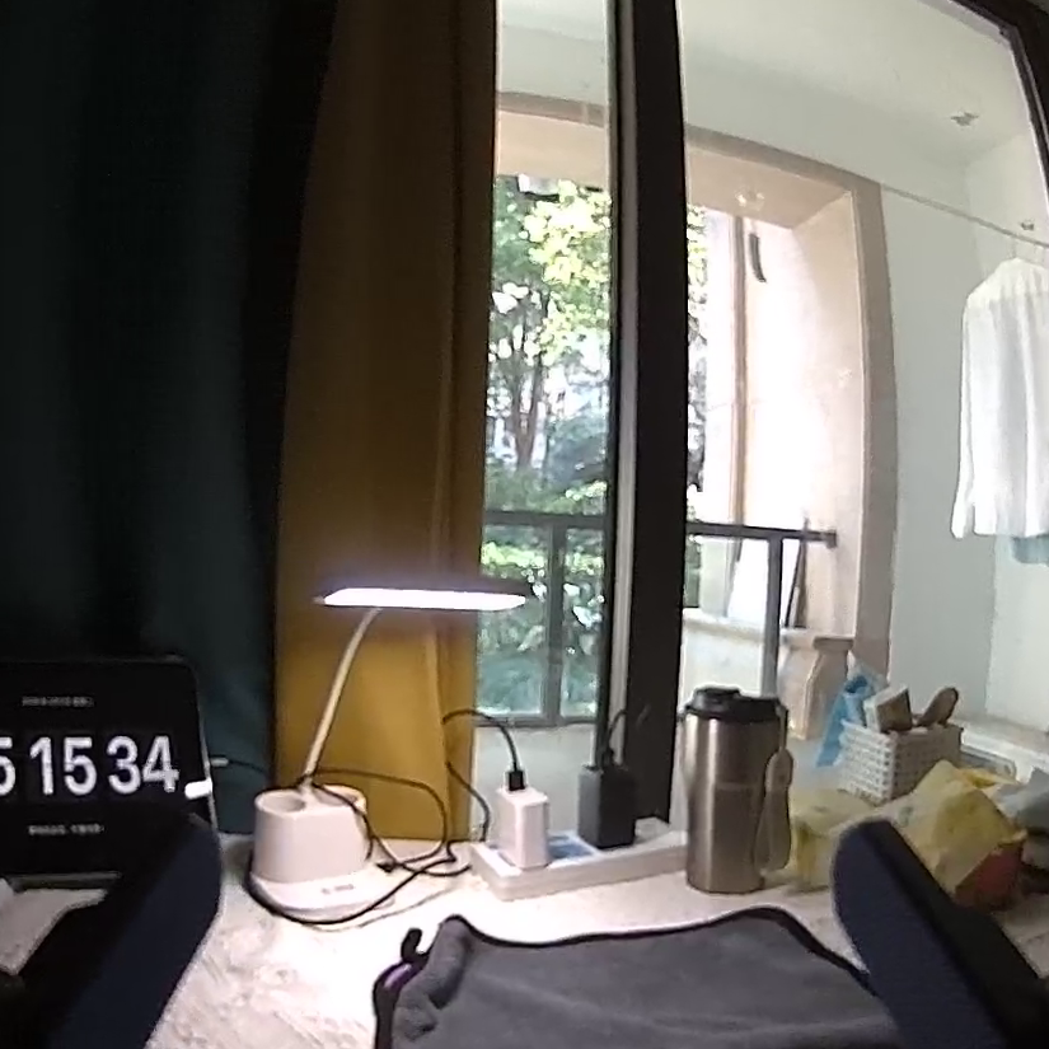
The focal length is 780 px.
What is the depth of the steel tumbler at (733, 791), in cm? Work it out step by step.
Real size ~ 8.0 cm
Edge pixels: (685, 791), (785, 791)
Size in pixels = 785 - 685 = 100 px
Distance from the camera = focal length * real size / size in pixels = 780 * 8.0 / 100 = 62.4 cm
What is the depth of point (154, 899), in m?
0.085
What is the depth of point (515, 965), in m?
0.461
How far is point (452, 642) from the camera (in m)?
0.633
